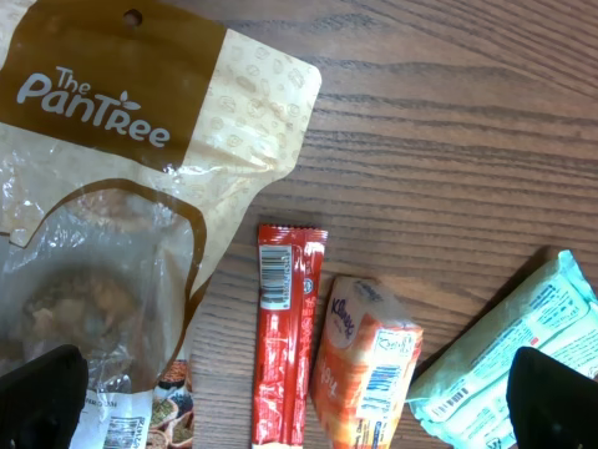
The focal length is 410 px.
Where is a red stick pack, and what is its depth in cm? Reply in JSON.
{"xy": [289, 245], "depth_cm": 19.6}
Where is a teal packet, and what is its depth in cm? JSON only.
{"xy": [550, 318], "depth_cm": 22.4}
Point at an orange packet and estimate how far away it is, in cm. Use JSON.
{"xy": [370, 344], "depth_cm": 17.1}
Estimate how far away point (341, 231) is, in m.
0.210
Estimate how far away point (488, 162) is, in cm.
21.8
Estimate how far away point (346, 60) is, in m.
0.188
